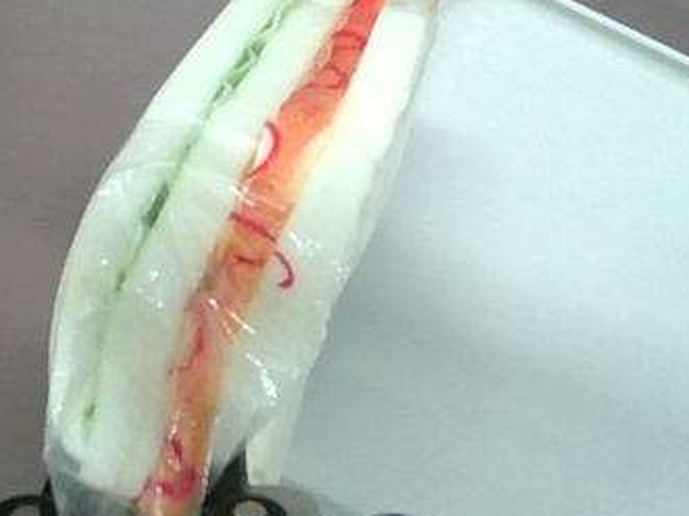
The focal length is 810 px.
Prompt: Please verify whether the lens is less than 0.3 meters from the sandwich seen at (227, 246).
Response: yes

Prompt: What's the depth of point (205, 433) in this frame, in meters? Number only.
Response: 0.132

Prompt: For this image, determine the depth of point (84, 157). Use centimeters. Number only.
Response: 35.4

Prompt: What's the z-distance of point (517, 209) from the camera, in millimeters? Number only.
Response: 361

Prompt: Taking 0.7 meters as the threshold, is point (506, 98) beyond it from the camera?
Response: no

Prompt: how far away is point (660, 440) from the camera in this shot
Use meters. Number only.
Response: 0.386

